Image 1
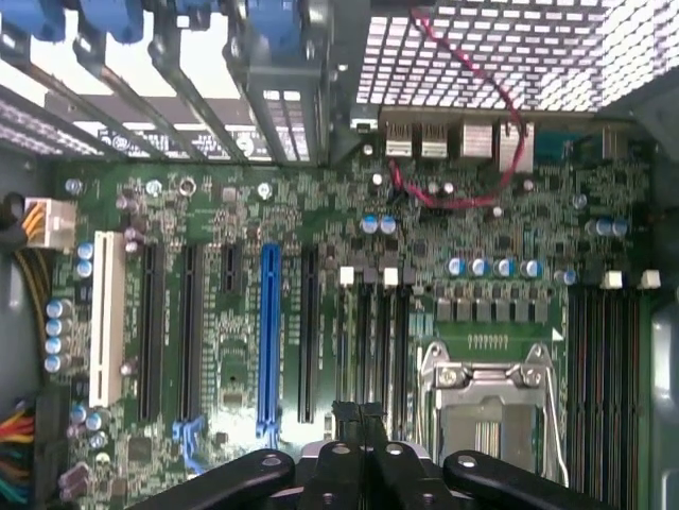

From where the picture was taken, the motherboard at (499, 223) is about 22.8 cm away.
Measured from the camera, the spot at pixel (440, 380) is 22.0 cm away.
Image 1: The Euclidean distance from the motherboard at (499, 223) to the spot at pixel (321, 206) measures 9.8 cm.
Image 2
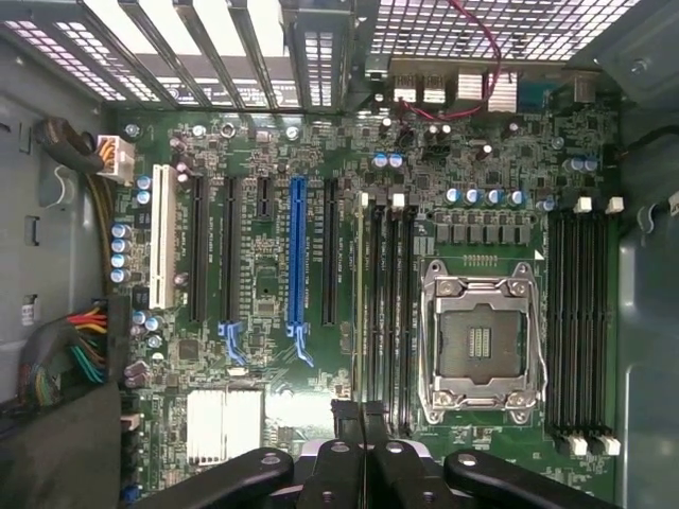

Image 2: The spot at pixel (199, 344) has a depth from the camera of 26.0 cm.
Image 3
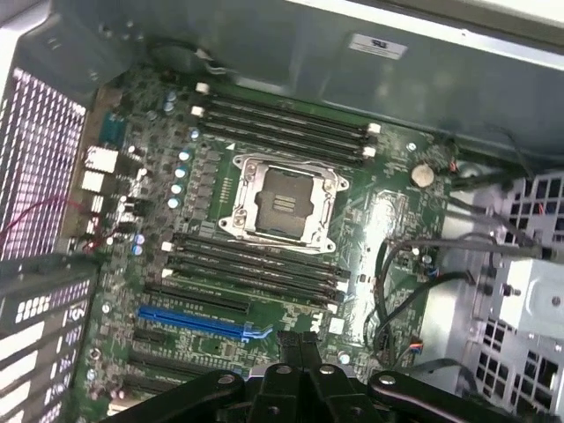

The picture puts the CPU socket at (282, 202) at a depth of 30.4 cm.
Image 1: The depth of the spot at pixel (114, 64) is 11.8 cm.
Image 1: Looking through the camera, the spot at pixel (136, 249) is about 21.4 cm away.
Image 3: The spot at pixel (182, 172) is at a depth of 29.7 cm.
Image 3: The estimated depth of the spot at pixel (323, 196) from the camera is 30.5 cm.
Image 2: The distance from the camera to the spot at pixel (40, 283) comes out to 20.7 cm.
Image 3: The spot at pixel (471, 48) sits 17.2 cm from the camera.
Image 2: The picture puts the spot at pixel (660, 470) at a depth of 23.4 cm.
